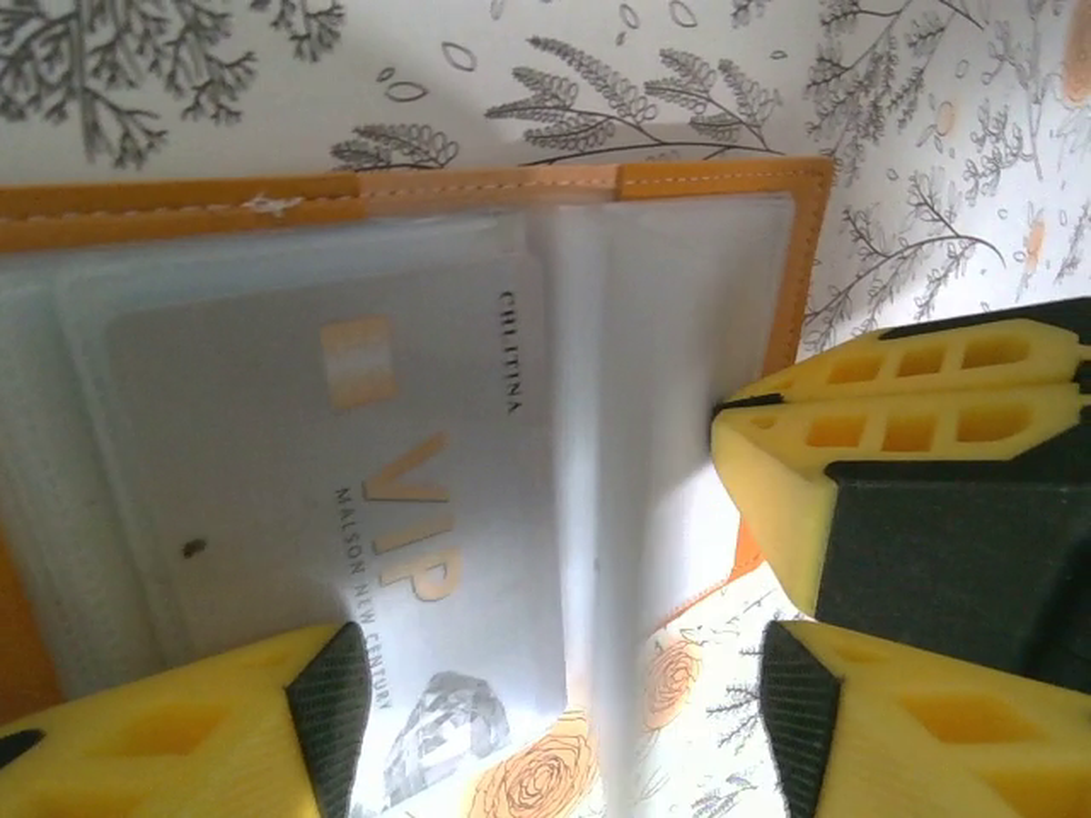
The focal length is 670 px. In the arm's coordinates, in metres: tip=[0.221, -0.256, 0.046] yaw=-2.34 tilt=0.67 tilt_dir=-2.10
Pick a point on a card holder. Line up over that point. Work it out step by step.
Card holder: pixel (173, 203)
Going straight down, the gripper lands at: (484, 588)
Error right in the image ≈ -0.035 m
Error up in the image ≈ 0.062 m
Image right, in the arm's axes = (cos(yaw), sin(yaw)) = (cos(-2.34), sin(-2.34)) = (-0.696, -0.718)
Image up, in the arm's axes = (-sin(yaw), cos(yaw)) = (0.718, -0.696)
Move = error right × image right + error up × image up = -0.035 × (-0.696, -0.718) + 0.062 × (0.718, -0.696) = (0.069, -0.018) m
New position = tip + move = (0.221, -0.256) + (0.069, -0.018) = (0.290, -0.274) m
Length of the move = √(0.069² + (-0.018)²) = 0.071 m
Already lined up (within 0.02 m)? 0.071 ≥ 0.02, so no
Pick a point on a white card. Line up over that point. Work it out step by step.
White card: pixel (367, 495)
Going straight down, the gripper lands at: (484, 588)
Error right in the image ≈ -0.018 m
Error up in the image ≈ 0.023 m
Image right, in the arm's axes = (cos(yaw), sin(yaw)) = (cos(-2.34), sin(-2.34)) = (-0.696, -0.718)
Image up, in the arm's axes = (-sin(yaw), cos(yaw)) = (0.718, -0.696)
Move = error right × image right + error up × image up = -0.018 × (-0.696, -0.718) + 0.023 × (0.718, -0.696) = (0.029, -0.003) m
New position = tip + move = (0.221, -0.256) + (0.029, -0.003) = (0.250, -0.259) m
Length of the move = √(0.029² + (-0.003)²) = 0.029 m
Already lined up (within 0.02 m)? 0.029 ≥ 0.02, so no
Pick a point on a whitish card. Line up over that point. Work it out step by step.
Whitish card: pixel (343, 462)
Going straight down, the gripper lands at: (484, 588)
Error right in the image ≈ -0.021 m
Error up in the image ≈ 0.029 m
Image right, in the arm's axes = (cos(yaw), sin(yaw)) = (cos(-2.34), sin(-2.34)) = (-0.696, -0.718)
Image up, in the arm's axes = (-sin(yaw), cos(yaw)) = (0.718, -0.696)
Move = error right × image right + error up × image up = -0.021 × (-0.696, -0.718) + 0.029 × (0.718, -0.696) = (0.035, -0.005) m
New position = tip + move = (0.221, -0.256) + (0.035, -0.005) = (0.256, -0.261) m
Length of the move = √(0.035² + (-0.005)²) = 0.035 m
Already lined up (within 0.02 m)? 0.035 ≥ 0.02, so no
